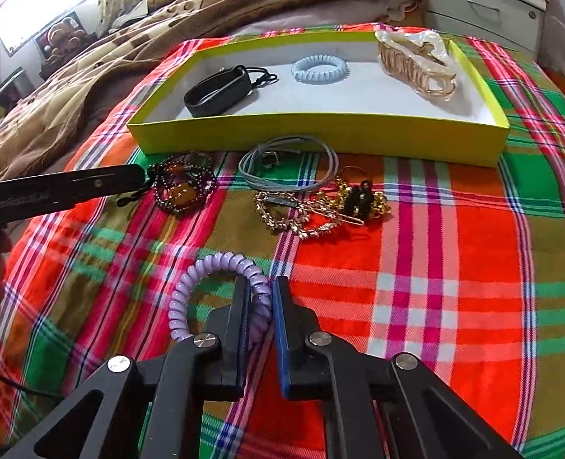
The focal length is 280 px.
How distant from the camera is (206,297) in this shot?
0.135m

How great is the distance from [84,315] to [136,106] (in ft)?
0.837

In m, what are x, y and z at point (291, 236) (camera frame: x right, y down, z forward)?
(0.005, 0.004, 0.146)

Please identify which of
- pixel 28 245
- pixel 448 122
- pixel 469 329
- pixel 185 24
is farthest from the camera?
pixel 185 24

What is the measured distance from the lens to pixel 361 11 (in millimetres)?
511

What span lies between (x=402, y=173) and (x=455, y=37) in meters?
0.288

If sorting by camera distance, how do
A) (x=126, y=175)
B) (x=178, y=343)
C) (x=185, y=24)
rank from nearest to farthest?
(x=178, y=343), (x=126, y=175), (x=185, y=24)

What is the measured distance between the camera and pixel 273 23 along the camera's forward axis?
0.463 meters

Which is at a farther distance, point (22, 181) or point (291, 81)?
point (291, 81)

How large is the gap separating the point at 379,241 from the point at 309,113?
79mm

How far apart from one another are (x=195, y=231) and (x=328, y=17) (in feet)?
1.961

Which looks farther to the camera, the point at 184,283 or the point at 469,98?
the point at 469,98

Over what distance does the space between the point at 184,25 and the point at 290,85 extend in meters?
0.420

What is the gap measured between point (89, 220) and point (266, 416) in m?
0.194

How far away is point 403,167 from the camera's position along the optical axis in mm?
158

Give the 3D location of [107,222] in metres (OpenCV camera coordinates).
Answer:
(-0.132, -0.004, 0.181)

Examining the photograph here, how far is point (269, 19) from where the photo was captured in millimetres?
461

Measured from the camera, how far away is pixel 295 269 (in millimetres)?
135

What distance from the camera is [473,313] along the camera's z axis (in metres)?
0.105

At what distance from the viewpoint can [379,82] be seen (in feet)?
0.682

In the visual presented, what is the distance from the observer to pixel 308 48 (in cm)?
24.1

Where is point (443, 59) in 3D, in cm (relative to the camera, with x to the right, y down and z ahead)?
(13.5, -13.4, 16.7)
